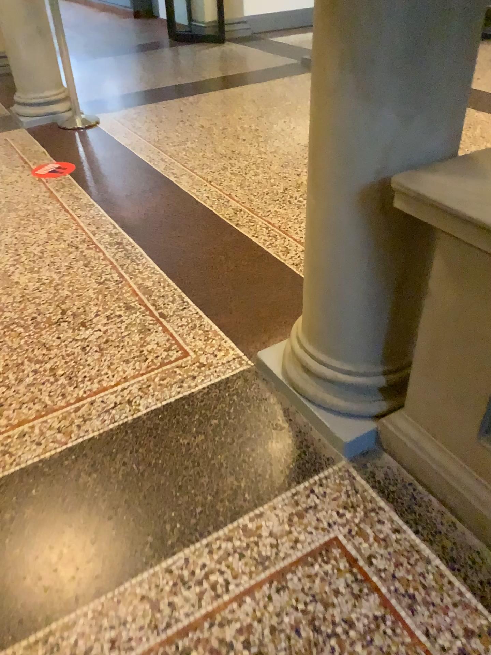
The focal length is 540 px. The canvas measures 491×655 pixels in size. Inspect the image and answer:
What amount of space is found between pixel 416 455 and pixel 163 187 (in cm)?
255

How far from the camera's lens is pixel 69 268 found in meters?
2.73

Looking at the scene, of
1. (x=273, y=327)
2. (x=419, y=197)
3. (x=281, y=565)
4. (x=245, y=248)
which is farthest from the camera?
(x=245, y=248)

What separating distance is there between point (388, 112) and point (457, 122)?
212mm

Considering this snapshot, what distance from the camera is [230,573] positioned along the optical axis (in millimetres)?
1421

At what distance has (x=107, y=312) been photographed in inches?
94.5

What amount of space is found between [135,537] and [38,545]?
27 cm

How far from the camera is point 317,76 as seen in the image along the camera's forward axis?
131 centimetres

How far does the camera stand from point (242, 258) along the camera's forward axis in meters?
2.74

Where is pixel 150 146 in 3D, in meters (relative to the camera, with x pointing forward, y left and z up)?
(4.22, 0.73, 1.36)

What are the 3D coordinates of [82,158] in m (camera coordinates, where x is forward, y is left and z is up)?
(4.03, 1.21, 1.20)

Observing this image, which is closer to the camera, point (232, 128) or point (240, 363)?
point (240, 363)

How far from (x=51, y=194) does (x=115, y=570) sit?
107 inches

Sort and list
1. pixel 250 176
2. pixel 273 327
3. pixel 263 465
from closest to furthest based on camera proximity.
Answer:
pixel 263 465 < pixel 273 327 < pixel 250 176

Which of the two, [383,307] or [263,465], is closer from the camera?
[383,307]

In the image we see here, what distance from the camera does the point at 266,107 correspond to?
482 centimetres

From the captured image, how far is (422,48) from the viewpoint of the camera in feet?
3.84

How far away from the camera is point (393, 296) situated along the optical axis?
158 centimetres

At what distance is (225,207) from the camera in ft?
10.6

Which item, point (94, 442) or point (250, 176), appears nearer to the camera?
point (94, 442)

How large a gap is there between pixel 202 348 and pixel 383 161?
1.12m

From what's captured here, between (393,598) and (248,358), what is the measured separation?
3.26 feet

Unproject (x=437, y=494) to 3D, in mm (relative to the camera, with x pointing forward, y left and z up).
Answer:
(1533, -546, -490)
